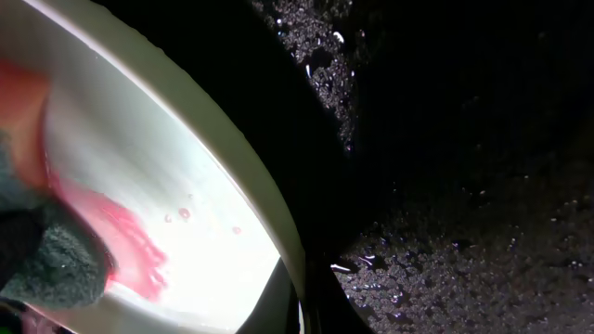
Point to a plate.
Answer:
[214, 176]

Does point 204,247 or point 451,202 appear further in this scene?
point 204,247

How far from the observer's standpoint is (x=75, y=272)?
0.460 ft

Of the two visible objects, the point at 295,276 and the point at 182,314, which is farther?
the point at 182,314

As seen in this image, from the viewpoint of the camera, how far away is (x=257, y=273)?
4.41 inches

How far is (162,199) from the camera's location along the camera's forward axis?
0.111 metres

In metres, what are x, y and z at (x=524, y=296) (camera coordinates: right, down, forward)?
(0.062, 0.035, 0.080)

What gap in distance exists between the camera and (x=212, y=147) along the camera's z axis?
2.84 inches

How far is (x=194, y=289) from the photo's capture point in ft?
0.454

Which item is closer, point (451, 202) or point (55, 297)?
point (451, 202)

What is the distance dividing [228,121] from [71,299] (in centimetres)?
13.5

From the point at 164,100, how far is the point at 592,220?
0.316 ft

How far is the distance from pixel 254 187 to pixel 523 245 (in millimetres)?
67

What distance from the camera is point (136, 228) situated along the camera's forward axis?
0.127 meters

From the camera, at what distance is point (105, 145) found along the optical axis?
0.105 metres

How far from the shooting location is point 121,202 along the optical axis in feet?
0.396

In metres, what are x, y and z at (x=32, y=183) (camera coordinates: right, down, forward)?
(-0.109, 0.007, 0.125)

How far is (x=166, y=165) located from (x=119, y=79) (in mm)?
30
